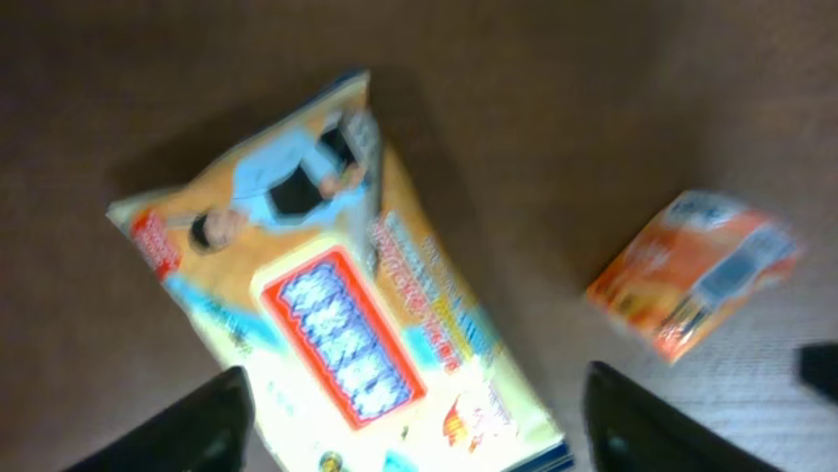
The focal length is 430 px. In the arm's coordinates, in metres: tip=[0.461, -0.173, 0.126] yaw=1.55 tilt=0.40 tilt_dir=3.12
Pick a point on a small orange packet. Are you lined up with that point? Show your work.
Small orange packet: pixel (711, 251)
Going straight down, the gripper lands at: (417, 299)
Gap right in the image ~ 0.125 m
Gap up in the image ~ 0.025 m
Image right, in the arm's axes = (cos(yaw), sin(yaw)) = (cos(1.55), sin(1.55)) = (0.021, 1.000)
Image up, in the arm's axes = (-sin(yaw), cos(yaw)) = (-1.000, 0.021)
Move = gap right * image right + gap up * image up = 0.125 * (0.021, 1.000) + 0.025 * (-1.000, 0.021) = (-0.022, 0.126) m
Goal = tip + move = (0.461, -0.173) + (-0.022, 0.126) = (0.439, -0.047) m
Length of the move = sqrt((-0.022)**2 + 0.126**2) = 0.128 m
Lined up (within 0.02 m)? 0.128 >= 0.02, so no
